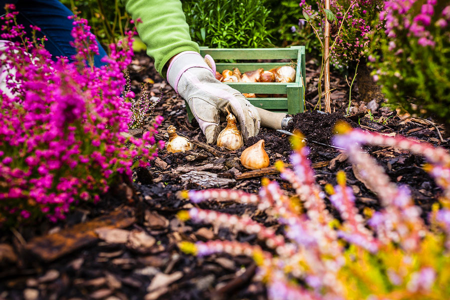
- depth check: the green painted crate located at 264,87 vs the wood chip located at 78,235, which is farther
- the green painted crate
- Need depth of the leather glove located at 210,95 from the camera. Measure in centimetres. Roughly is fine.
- 101 centimetres
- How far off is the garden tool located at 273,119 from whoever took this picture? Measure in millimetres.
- 1032 millimetres
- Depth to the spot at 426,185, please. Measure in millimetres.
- 767 millimetres
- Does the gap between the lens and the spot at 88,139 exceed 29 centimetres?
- yep
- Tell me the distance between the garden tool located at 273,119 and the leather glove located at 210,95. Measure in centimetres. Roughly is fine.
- 15 centimetres
